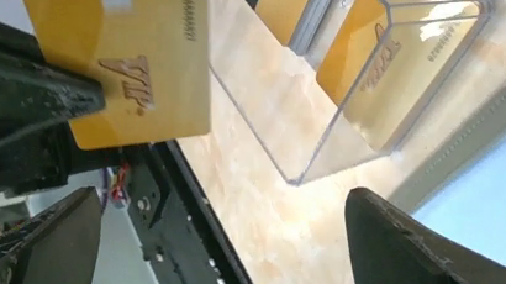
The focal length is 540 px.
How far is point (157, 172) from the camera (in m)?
0.497
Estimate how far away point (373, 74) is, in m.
0.254
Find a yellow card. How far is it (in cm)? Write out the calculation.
Location: (119, 22)
Opposite edges: (56, 65), (207, 52)
Apparent size = √((207 − 56)² + (65 − 52)²) = 152 px
True size ≈ 5.0 cm
Distance from the camera = focal length × true size / apparent size = 540 × 5.0 / 152 = 17.8 cm
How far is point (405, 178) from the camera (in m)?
0.261
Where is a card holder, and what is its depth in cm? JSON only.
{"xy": [347, 15], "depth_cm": 26.6}
